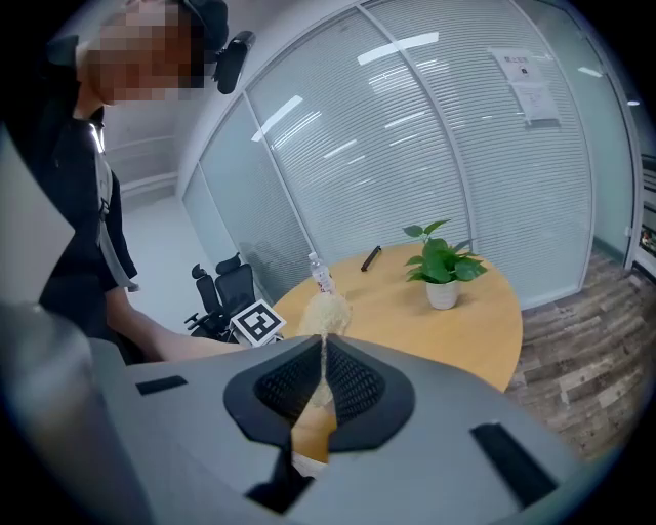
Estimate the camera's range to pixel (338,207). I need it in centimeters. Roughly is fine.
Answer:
98 cm
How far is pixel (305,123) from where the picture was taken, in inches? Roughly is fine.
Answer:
32 in
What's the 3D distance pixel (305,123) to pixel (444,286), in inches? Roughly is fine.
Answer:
45 in
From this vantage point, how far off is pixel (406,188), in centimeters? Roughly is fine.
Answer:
76 cm
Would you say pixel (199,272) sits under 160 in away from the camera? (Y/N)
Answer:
Y
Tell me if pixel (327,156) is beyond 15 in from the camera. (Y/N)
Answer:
Y
